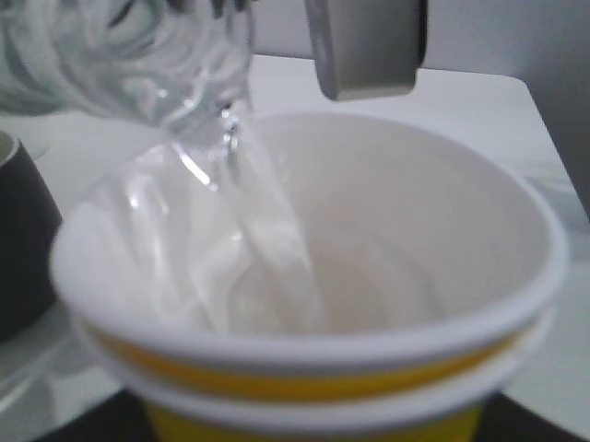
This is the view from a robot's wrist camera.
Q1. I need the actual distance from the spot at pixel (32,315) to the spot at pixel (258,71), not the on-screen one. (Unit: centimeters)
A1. ~42.3 cm

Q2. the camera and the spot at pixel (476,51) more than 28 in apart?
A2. No

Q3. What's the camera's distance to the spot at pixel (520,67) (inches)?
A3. It's roughly 21.5 in from the lens.

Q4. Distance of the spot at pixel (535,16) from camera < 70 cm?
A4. Yes

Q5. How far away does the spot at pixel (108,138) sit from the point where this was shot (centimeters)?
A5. 41.3 cm, roughly.

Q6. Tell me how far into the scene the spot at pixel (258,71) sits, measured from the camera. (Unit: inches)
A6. It's about 22.6 in away.

